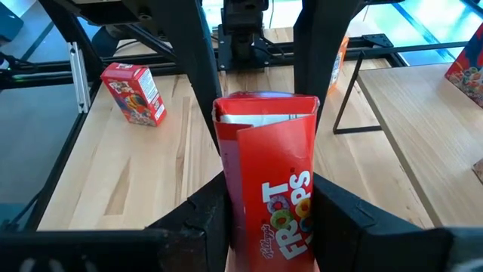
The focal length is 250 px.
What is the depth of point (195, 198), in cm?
7.7
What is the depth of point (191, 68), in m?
0.10
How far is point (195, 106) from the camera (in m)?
0.55
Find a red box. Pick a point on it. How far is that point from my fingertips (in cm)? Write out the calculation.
Where the fingertips would meet: at (269, 178), depth: about 10.9 cm
Red box: at (128, 80), depth: about 42.8 cm
Forward = object depth - fingertip depth = 42.8 - 10.9 = 31.9 cm
Right of the fingertips: about -21.6 cm
Down from the fingertips: about -11.7 cm
Total distance = sqrt(forward^2 + right^2 + down^2) = sqrt(31.9^2 + (-21.6)^2 + (-11.7)^2) = 40.3 cm
